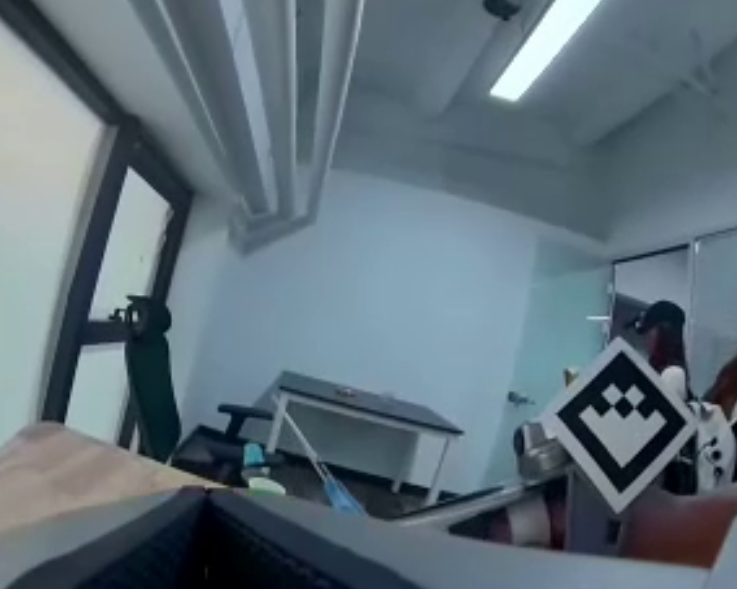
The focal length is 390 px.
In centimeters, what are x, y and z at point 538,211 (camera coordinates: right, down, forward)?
(154.3, -72.1, 370.8)

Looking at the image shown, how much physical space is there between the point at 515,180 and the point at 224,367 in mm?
3031

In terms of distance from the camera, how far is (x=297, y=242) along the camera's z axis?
3255 millimetres

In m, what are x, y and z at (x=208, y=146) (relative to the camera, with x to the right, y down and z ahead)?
(-0.633, -0.644, 1.512)

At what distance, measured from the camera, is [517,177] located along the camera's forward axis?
12.174ft

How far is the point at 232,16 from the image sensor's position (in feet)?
3.551

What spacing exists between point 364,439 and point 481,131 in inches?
113.67

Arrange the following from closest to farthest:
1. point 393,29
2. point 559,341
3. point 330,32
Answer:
point 330,32, point 393,29, point 559,341

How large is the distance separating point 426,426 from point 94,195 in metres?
2.273

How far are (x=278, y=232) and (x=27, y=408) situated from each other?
8.103 feet

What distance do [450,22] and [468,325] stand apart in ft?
7.437

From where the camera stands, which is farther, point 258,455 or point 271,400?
point 271,400

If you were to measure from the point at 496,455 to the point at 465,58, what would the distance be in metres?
3.116

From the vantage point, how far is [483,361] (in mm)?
3454

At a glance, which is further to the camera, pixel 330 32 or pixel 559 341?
pixel 559 341

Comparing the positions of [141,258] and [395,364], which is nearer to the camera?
[141,258]

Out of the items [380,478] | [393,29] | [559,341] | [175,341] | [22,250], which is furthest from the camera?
[559,341]

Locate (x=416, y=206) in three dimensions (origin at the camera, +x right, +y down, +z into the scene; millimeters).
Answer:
(421, -739, 3488)

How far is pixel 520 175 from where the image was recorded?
3.719 meters

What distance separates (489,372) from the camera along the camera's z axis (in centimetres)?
345.2

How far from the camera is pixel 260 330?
3.105 meters

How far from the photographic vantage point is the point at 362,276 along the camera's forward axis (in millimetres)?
3325

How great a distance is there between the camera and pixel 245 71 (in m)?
1.402
